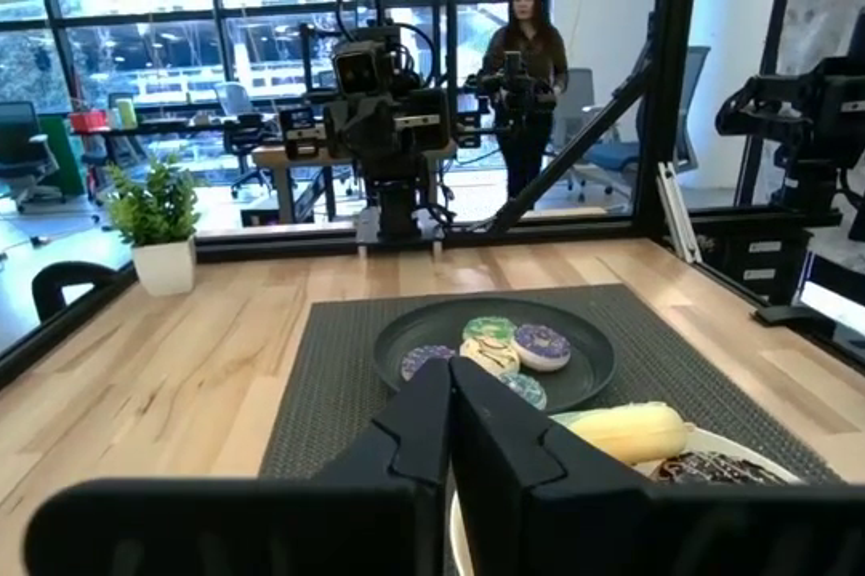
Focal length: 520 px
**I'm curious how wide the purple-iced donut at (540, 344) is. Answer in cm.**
4.6

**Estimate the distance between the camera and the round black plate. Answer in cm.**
49.0

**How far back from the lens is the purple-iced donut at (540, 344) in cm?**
42.9

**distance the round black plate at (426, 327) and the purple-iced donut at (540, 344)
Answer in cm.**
11.0

